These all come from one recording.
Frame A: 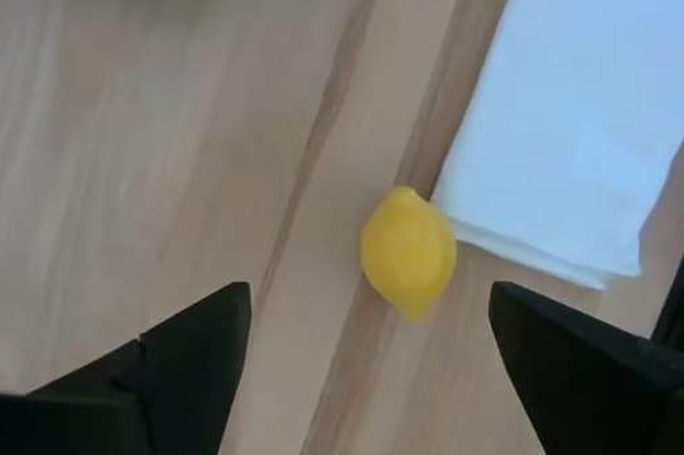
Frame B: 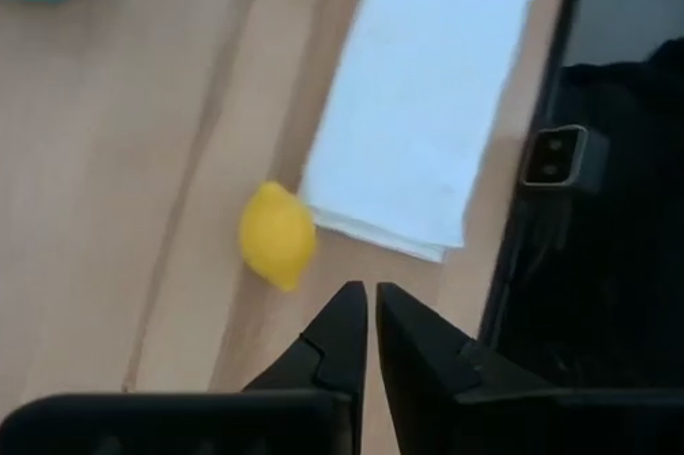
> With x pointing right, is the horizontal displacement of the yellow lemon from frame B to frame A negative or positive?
positive
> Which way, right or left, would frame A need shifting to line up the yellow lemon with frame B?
left
